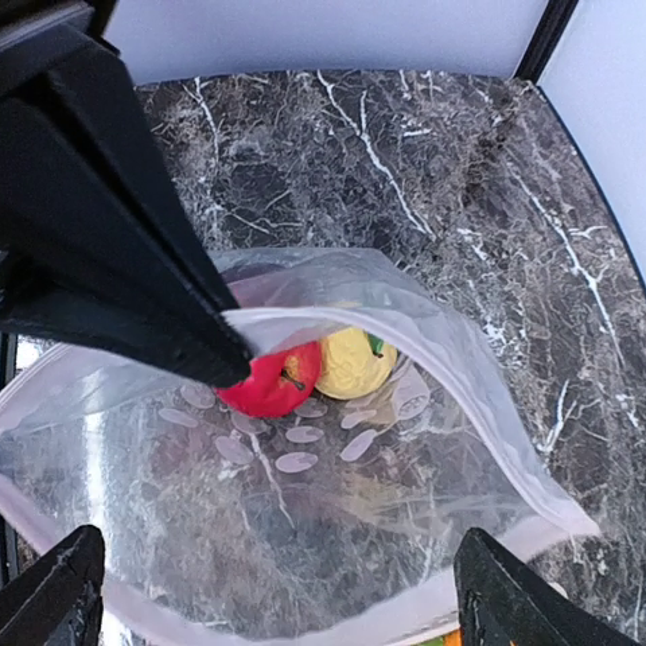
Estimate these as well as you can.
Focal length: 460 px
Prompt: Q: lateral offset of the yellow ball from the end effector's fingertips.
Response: Right: 2.1 inches

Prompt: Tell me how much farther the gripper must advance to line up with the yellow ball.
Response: About 8.8 inches

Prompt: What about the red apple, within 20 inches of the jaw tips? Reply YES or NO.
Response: YES

